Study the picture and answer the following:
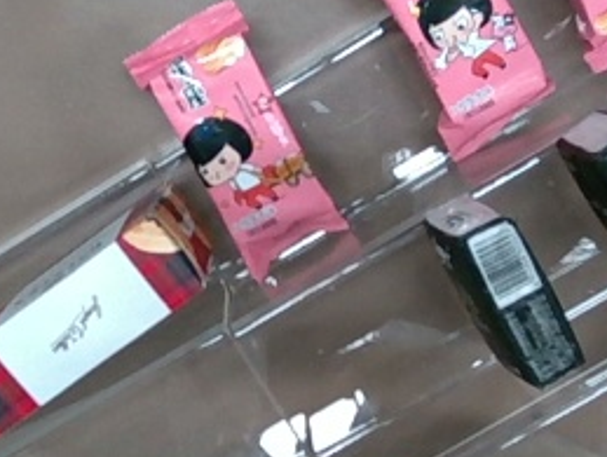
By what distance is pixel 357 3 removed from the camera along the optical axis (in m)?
0.48

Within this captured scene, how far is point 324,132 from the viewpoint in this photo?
0.48 metres

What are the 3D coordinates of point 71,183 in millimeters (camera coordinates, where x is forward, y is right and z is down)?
(486, -125, -24)

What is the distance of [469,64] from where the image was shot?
417 millimetres

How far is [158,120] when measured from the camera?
1.581 feet

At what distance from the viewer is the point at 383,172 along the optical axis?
1.606 feet

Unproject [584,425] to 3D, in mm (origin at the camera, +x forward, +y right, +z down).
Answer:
(525, 163, 115)

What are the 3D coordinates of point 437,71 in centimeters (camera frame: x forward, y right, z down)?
(41.8, 6.1, -7.2)

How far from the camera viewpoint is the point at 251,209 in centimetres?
42.6

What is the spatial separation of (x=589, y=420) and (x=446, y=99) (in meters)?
0.22

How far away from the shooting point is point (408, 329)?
1.662 ft

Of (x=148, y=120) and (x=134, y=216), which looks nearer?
(x=134, y=216)

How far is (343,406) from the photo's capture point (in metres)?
0.51

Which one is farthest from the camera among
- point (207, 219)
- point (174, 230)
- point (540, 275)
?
point (207, 219)

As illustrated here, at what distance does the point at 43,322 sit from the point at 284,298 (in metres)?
0.13

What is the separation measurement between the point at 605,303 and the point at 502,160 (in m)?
0.11

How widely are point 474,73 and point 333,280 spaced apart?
13.0 centimetres

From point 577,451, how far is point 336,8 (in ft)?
0.95

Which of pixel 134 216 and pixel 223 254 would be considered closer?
pixel 134 216

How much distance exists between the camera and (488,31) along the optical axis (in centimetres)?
41.5

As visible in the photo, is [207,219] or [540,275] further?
[207,219]

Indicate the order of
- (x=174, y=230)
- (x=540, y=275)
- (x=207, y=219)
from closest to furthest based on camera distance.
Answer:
(x=540, y=275) → (x=174, y=230) → (x=207, y=219)

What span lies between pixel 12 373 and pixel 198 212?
0.439 feet
